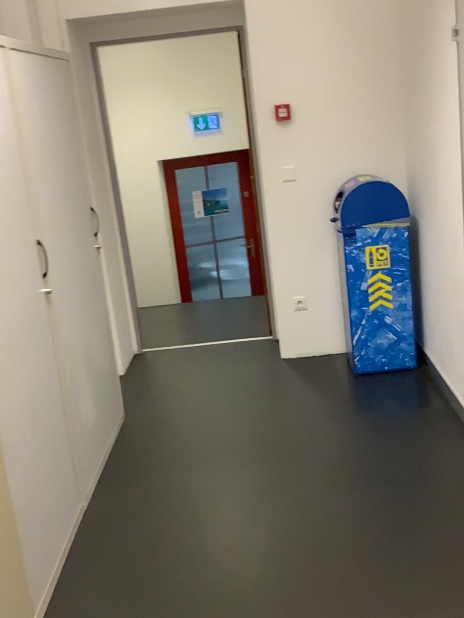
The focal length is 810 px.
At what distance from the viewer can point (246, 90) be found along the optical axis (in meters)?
4.63

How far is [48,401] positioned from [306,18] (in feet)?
8.84

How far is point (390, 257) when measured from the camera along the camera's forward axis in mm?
4370

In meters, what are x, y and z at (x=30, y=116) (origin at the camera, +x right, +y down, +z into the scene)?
(-0.80, -0.77, 3.23)

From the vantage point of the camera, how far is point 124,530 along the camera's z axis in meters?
3.14

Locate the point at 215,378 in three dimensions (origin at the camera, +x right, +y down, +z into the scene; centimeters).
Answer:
(-9, 41, 476)

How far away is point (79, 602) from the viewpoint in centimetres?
270

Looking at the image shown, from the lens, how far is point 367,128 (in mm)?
4671

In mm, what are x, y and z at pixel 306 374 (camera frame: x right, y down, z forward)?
(436, 383, 4677)

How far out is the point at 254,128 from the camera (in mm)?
4687

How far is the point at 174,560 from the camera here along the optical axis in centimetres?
289

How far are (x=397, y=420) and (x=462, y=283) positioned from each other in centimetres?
91

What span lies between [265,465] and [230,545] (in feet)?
2.13

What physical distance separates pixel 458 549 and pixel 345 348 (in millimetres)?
2282

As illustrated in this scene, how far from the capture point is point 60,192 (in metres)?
3.75

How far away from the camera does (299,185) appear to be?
15.6 feet
